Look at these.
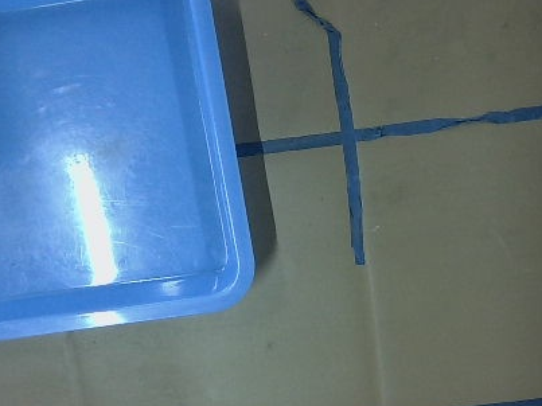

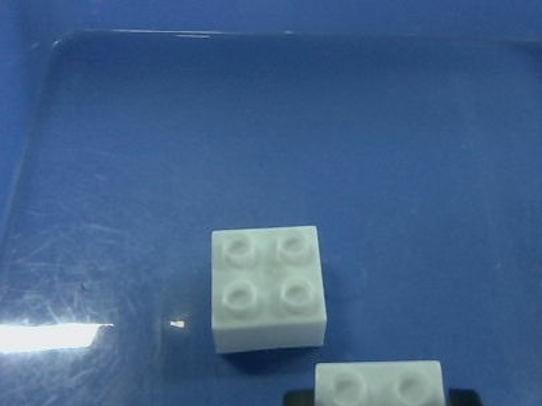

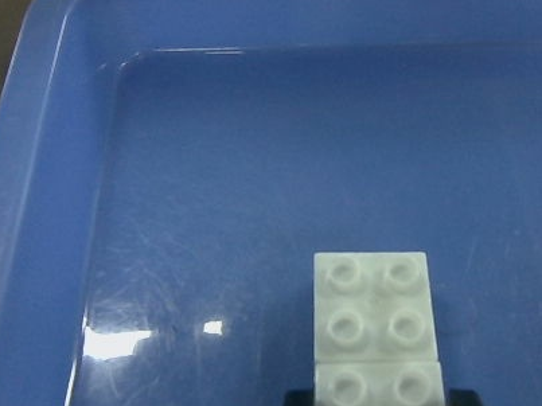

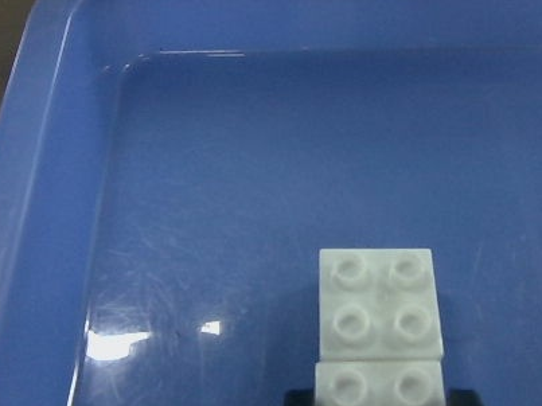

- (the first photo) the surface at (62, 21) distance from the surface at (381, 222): 28 cm.
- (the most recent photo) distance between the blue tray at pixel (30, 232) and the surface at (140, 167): 5 cm.
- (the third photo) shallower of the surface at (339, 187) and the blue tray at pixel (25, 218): The blue tray at pixel (25, 218).
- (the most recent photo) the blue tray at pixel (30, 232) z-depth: 18 cm.
